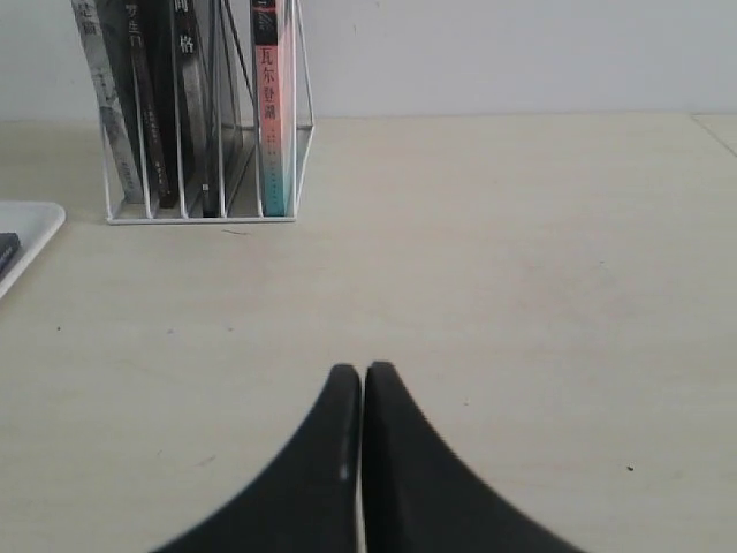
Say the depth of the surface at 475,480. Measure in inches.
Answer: 3.0 in
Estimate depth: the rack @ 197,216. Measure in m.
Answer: 0.488 m
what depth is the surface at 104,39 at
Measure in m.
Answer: 0.426 m
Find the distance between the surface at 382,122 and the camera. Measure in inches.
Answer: 25.7 in
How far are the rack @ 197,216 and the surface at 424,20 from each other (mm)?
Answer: 321 mm
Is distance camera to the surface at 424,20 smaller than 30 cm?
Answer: No
